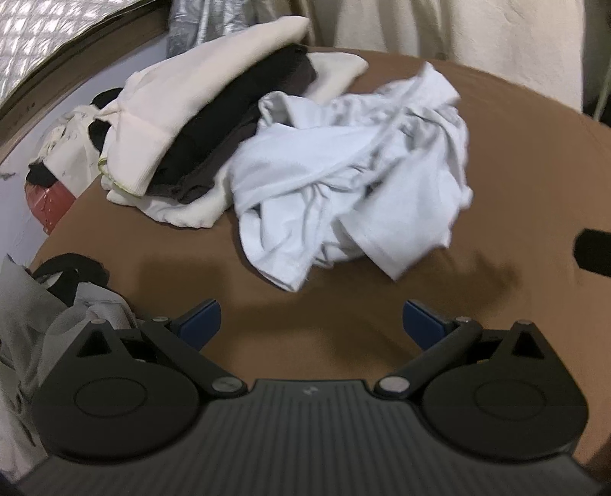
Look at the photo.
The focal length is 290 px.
### I'm checking: the spot at (448, 325) further than 0.2 metres from the camera?
No

### Which is more close to camera, the spot at (90, 340) or the spot at (189, 74)?
spot at (90, 340)

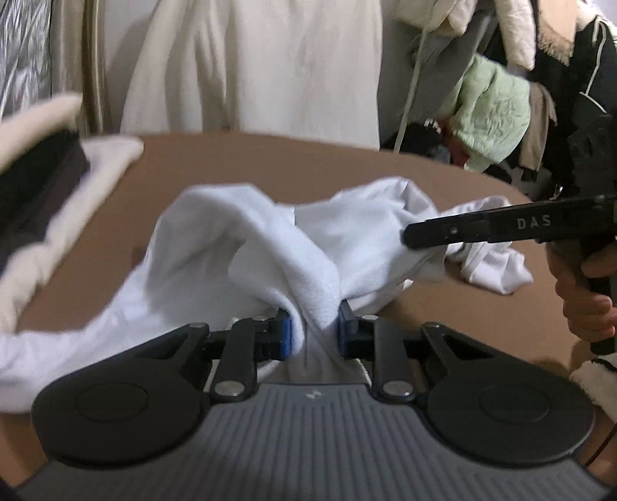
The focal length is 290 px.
### I'm checking: the spot at (258, 493) further than 0.017 metres from the camera?
Yes

### Which is more close to camera, the spot at (359, 350) or the spot at (460, 373)?
spot at (460, 373)

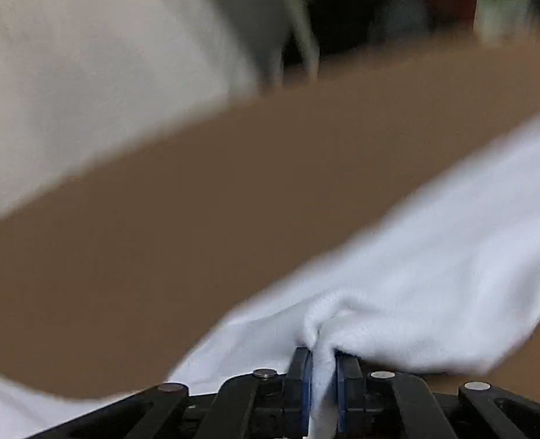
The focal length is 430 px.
### I'm checking: the spot at (230, 405) further than 0.034 metres from the camera?
Yes

### Which is more close to camera, the spot at (95, 403) or the spot at (288, 386)?
spot at (288, 386)

